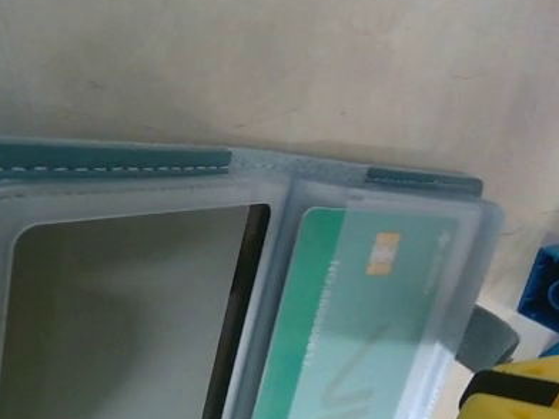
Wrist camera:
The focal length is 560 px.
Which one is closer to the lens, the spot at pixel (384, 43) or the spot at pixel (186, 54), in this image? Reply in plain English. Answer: In the comparison between the spot at pixel (384, 43) and the spot at pixel (186, 54), the closer to the camera is the spot at pixel (186, 54).
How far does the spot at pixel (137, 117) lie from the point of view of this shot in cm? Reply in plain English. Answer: The camera is separated from the spot at pixel (137, 117) by 9.7 centimetres.
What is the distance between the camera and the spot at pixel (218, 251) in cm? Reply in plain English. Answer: The spot at pixel (218, 251) sits 11.0 centimetres from the camera.
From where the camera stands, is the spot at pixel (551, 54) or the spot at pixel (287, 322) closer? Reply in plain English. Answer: Between the spot at pixel (551, 54) and the spot at pixel (287, 322), the one that comes first in depth is the spot at pixel (287, 322).
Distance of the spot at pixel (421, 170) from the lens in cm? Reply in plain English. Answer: The estimated depth of the spot at pixel (421, 170) from the camera is 15.5 centimetres.
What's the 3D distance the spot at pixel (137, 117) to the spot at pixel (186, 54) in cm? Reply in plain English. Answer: The segment joining the spot at pixel (137, 117) and the spot at pixel (186, 54) has a length of 1.4 centimetres.
